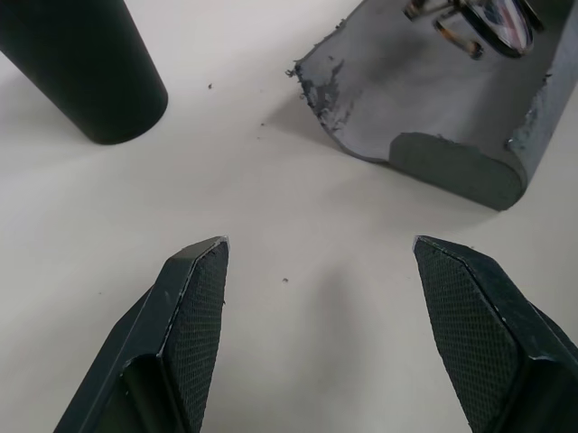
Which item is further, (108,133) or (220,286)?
(108,133)

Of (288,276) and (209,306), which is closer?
(209,306)

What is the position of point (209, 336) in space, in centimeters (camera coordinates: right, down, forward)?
(-1.8, 2.7, 8.1)

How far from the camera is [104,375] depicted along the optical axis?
0.057m

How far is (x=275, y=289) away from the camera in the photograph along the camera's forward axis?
0.138 m

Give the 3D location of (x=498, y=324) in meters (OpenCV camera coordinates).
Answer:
(0.037, 0.019, 0.063)

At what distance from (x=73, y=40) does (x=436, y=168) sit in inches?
6.88

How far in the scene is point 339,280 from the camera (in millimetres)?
137

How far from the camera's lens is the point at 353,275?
0.137 metres

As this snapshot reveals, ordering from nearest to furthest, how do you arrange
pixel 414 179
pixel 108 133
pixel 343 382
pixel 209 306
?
pixel 209 306, pixel 343 382, pixel 414 179, pixel 108 133

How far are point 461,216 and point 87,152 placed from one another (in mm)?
208

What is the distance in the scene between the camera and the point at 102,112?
20.0cm

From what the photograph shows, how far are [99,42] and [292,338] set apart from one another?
0.165 meters

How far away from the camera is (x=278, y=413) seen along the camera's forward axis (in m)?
0.110

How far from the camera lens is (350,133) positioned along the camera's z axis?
17.9 cm

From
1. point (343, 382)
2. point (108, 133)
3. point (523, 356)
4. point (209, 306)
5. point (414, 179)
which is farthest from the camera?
point (108, 133)

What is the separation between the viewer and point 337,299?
0.132 metres

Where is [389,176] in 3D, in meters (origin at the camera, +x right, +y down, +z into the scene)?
(0.045, -0.019, 0.164)

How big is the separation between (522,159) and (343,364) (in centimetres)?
9.9

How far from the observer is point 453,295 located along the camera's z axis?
80 mm

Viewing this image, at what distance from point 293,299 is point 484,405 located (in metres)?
0.076

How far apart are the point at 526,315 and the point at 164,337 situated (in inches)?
2.50

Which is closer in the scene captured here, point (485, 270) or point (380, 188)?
point (485, 270)
